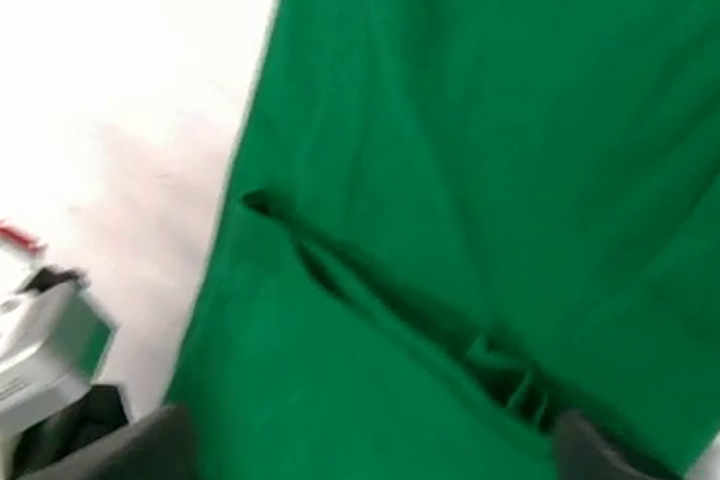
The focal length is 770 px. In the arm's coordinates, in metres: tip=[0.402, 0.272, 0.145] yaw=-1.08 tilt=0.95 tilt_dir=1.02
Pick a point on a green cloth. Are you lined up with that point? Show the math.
Green cloth: at (560, 133)
Spot straight below the gripper: (599, 361)
Gap right in the picture ≈ -0.015 m
Gap up in the picture ≈ 0.073 m
Picture right, in the arm's axes = (cos(yaw), sin(yaw)) = (cos(-1.08), sin(-1.08)) = (0.471, -0.882)
Picture up, in the arm's axes = (-sin(yaw), cos(yaw)) = (0.882, 0.471)
Move = gap right × picture right + gap up × picture up = -0.015 × (0.471, -0.882) + 0.073 × (0.882, 0.471) = (0.057, 0.048) m
Goal = tip + move = (0.402, 0.272) + (0.057, 0.048) = (0.459, 0.320) m
Length of the move = √(0.057² + 0.048²) = 0.075 m
Lined up (within 0.02 m)? 0.075 ≥ 0.02, so no
